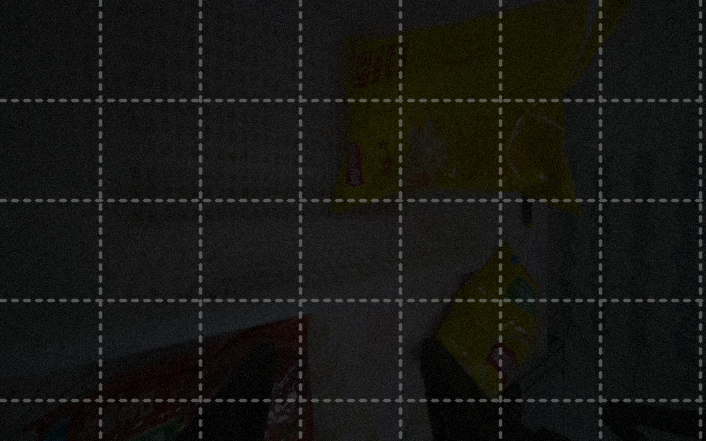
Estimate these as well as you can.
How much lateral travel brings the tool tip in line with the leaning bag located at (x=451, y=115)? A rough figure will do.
8 cm right

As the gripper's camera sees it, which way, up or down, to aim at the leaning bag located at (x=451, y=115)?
up

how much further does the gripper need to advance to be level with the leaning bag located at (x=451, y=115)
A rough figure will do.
14 cm

